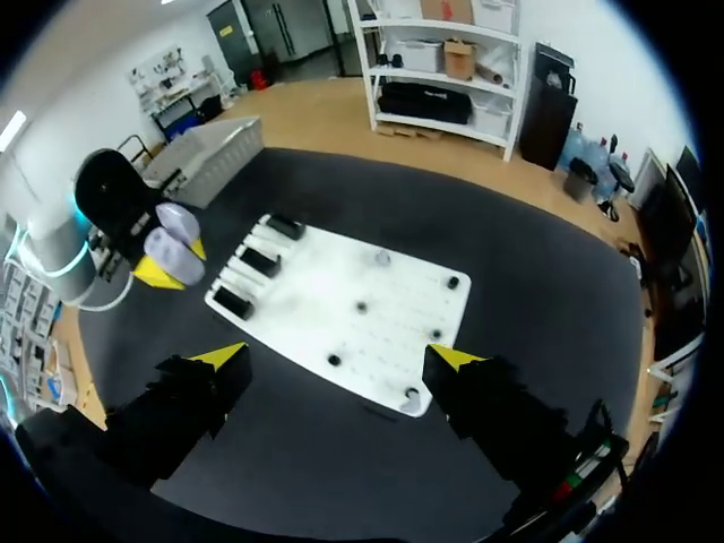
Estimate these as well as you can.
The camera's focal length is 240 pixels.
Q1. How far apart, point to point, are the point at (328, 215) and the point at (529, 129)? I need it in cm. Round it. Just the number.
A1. 195

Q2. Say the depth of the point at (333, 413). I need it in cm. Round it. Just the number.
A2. 20

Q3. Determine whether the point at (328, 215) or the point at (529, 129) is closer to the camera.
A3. point at (328, 215)

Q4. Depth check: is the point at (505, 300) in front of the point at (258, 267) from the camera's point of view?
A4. yes

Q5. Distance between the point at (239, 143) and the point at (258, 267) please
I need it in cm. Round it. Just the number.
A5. 32

